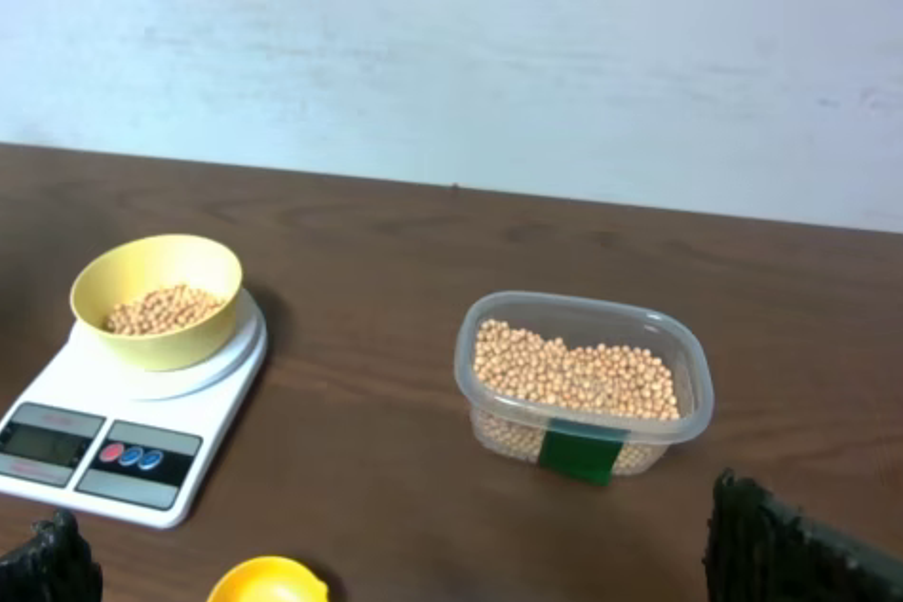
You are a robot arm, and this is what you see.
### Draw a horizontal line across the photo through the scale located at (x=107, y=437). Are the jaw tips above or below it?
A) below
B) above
A

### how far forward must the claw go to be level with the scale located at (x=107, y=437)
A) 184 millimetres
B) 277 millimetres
B

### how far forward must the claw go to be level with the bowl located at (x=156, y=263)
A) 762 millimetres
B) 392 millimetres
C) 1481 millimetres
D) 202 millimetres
B

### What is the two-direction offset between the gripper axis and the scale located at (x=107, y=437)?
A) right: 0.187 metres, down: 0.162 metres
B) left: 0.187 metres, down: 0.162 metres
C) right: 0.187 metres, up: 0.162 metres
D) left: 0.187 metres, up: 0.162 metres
B

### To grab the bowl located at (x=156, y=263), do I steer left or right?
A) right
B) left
B

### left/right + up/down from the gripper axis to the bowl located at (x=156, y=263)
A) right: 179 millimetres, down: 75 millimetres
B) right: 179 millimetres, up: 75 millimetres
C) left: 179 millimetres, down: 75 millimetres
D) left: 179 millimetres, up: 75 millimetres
C

